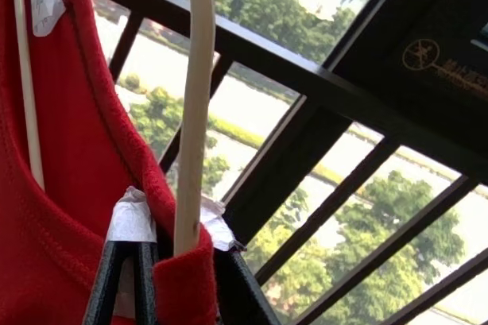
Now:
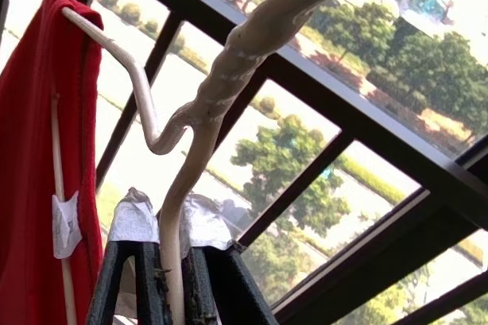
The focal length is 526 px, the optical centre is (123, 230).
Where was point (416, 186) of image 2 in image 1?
[294, 96]
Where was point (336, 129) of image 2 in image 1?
[215, 57]
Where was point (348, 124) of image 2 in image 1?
[226, 49]
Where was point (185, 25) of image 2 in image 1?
out of view
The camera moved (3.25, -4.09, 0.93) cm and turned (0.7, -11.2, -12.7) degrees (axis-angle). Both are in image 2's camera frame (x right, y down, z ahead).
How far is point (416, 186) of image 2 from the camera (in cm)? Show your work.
In image 1: (294, 96)
Lens distortion: small
With the camera's turn undone = (294, 96) rotated by (-0.7, 11.2, 12.7) degrees = (444, 147)
Parallax in y = 147 − 186 = -39 px
Pixels from centre = 147 − 230 = -83 px
Depth = (focal length × move down − pixels from centre × move ahead) ÷ parallax = (526 × (-4.09) − (-83) × 0.93) ÷ (-39) = (-2151.34 − (-77.19)) ÷ (-39) = -2074.15 ÷ (-39) = 53.2 cm
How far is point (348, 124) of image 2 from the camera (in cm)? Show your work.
In image 1: (226, 49)
Lens distortion: small
With the camera's turn undone = (226, 49) rotated by (-0.7, 11.2, 12.7) degrees = (377, 85)
Parallax in y = 85 − 124 = -39 px
Pixels from centre = 85 − 230 = -145 px
Depth = (focal length × move down − pixels from centre × move ahead) ÷ parallax = (526 × (-4.09) − (-145) × 0.93) ÷ (-39) = (-2151.34 − (-134.85)) ÷ (-39) = -2016.49 ÷ (-39) = 51.7 cm
